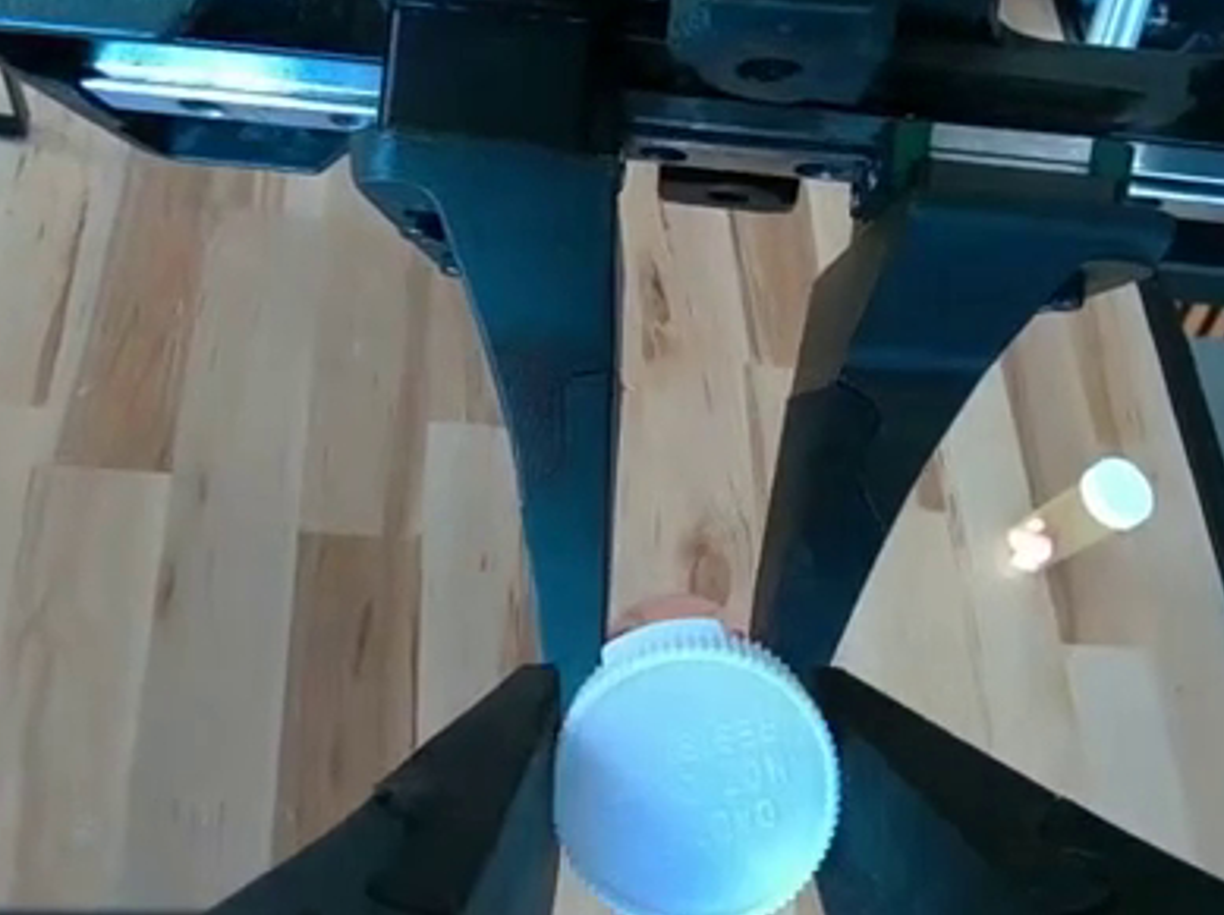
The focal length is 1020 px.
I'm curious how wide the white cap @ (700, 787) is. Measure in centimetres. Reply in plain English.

The true width of the white cap @ (700, 787) is 2.6 cm.

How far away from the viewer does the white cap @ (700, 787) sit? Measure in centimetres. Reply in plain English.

The depth of the white cap @ (700, 787) is 9.1 cm.

